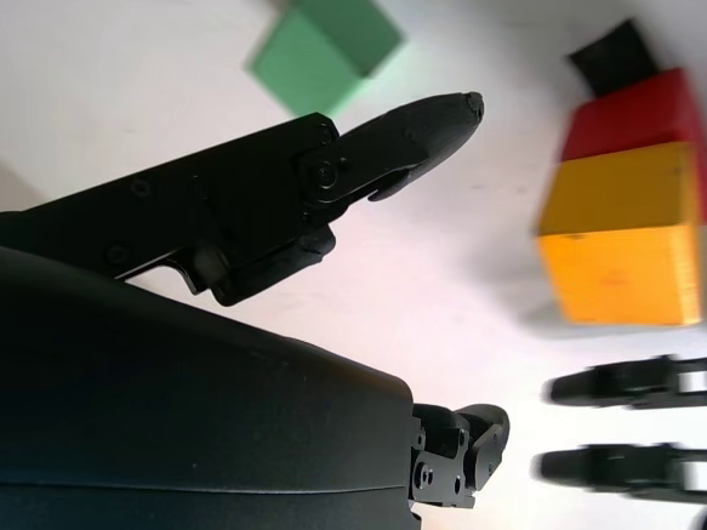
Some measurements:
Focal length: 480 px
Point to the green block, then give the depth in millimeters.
(328, 44), 212 mm
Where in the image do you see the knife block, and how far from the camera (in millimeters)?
Not in frame
